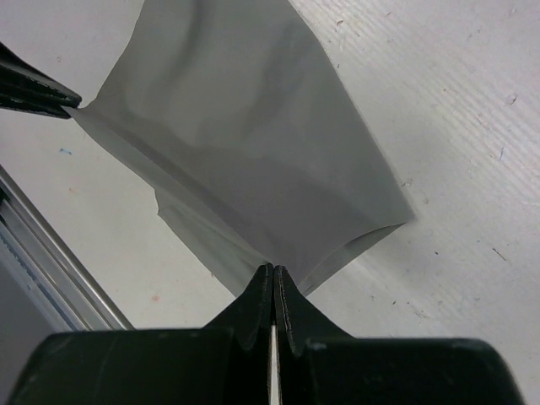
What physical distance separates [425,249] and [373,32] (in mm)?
130

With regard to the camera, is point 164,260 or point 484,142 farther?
point 164,260

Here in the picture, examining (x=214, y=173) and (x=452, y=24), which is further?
(x=214, y=173)

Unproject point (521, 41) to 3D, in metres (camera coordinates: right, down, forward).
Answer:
(0.120, -0.081, 0.161)

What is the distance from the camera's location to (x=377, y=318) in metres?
0.221

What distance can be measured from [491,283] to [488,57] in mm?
123

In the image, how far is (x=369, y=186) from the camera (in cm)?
20.4

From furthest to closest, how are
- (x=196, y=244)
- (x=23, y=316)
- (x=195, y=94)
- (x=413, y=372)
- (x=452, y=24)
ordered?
(x=23, y=316), (x=196, y=244), (x=195, y=94), (x=452, y=24), (x=413, y=372)

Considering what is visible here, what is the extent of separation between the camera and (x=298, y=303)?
9.4 cm

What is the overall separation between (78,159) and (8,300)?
9.45 inches

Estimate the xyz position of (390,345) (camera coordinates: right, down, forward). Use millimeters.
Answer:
(11, 13, 32)

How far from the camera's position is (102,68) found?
0.871ft

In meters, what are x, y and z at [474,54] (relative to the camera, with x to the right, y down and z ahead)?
(0.102, -0.079, 0.169)

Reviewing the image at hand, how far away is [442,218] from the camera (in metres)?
0.192

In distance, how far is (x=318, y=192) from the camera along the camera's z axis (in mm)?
215

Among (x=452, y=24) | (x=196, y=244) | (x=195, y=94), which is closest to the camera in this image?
(x=452, y=24)

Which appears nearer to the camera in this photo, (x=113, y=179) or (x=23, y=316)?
(x=113, y=179)

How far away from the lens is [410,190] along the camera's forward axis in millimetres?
195

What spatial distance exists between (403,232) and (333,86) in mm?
98

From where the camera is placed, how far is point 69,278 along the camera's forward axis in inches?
13.39

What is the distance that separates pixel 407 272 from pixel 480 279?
0.130 ft

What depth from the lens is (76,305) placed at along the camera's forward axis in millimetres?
346

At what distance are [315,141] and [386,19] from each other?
3.03 inches
